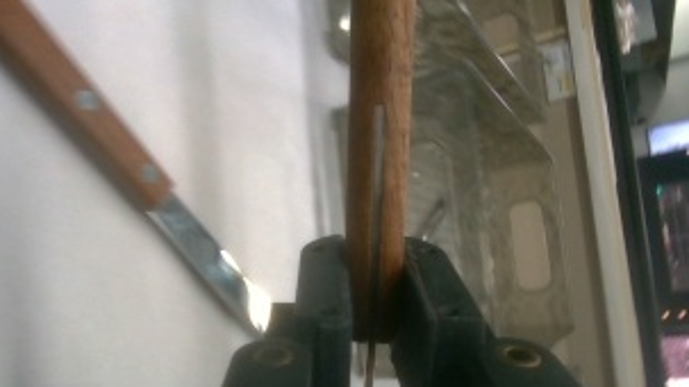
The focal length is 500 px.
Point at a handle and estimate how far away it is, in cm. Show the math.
Position in the image: (55, 87)
Opposite edges: (36, 94), (71, 62)
Size in pixels = √((71 - 36)² + (94 - 62)²) = 47 px
Real size ≈ 1.3 cm
Distance = focal length · real size / size in pixels = 500 · 1.3 / 47 = 13.8 cm
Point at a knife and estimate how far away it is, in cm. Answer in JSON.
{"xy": [26, 35], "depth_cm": 12.5}
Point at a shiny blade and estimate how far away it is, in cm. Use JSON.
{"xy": [242, 297], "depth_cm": 19.5}
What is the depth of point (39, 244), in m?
0.13
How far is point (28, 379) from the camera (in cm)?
12.7
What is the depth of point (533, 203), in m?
0.46
